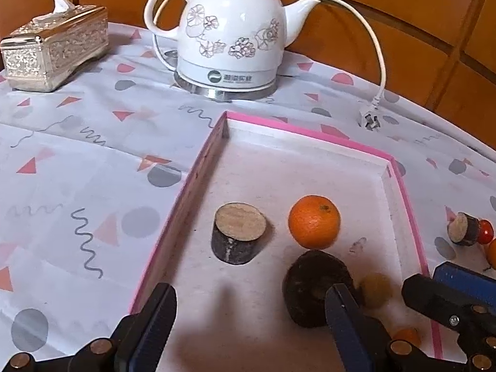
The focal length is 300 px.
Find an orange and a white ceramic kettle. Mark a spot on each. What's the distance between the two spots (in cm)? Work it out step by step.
Orange: pixel (314, 218), depth: about 19.8 cm
White ceramic kettle: pixel (234, 29), depth: about 29.9 cm
Offset in the image plane: about 22.5 cm
Depth offset = 29.9 - 19.8 = 10.1 cm
Total distance = sqrt(offset in the image plane^2 + depth offset^2) = sqrt(22.5^2 + 10.1^2) = 24.7 cm
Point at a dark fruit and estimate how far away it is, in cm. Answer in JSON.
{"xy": [317, 270], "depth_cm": 17.4}
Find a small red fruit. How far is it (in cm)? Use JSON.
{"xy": [485, 226], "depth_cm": 26.9}
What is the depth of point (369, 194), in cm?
27.7
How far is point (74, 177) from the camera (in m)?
0.234
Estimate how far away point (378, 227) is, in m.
0.249
